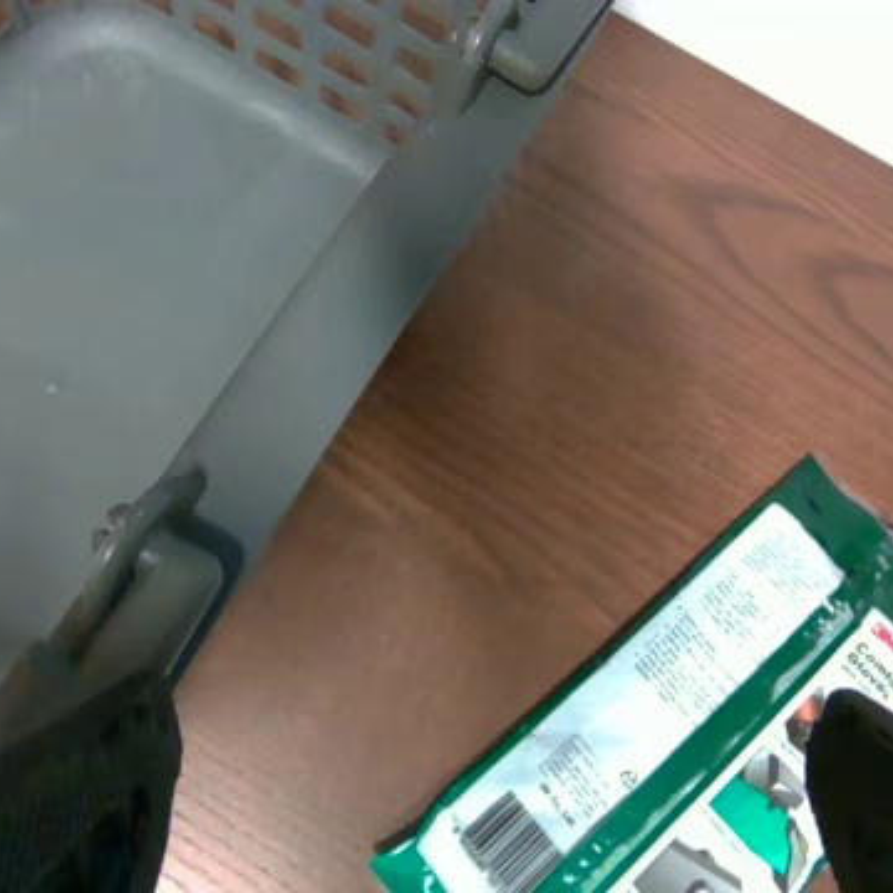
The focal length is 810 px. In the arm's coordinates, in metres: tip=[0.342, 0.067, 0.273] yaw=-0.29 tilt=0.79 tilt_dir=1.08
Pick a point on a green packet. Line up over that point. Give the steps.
Green packet: pixel (638, 790)
Where the gripper would land: (353, 714)
Offset right in the picture ≈ 0.126 m
Offset up in the picture ≈ -0.031 m
Picture right, in the arm's axes = (cos(yaw), sin(yaw)) = (cos(-0.29), sin(-0.29)) = (0.958, -0.286)
Picture up, in the arm's axes = (-sin(yaw), cos(yaw)) = (0.286, 0.958)
Move = offset right × picture right + offset up × picture up = 0.126 × (0.958, -0.286) + (-0.031) × (0.286, 0.958) = (0.112, -0.066) m
Goal = tip + move = (0.342, 0.067) + (0.112, -0.066) = (0.454, 0.001) m
Distance to move = √(0.112² + (-0.066)²) = 0.130 m
Lined up before moving (within 0.02 m)? 0.130 ≥ 0.02, so no
